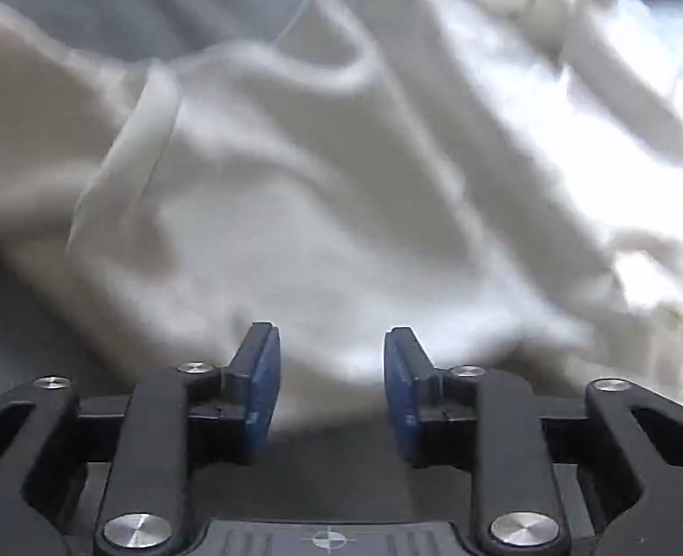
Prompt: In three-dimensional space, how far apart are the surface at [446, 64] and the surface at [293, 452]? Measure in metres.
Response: 0.209 meters

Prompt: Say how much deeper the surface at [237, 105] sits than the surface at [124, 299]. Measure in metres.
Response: 0.058 meters

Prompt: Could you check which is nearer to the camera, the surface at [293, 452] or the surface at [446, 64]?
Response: The surface at [293, 452]

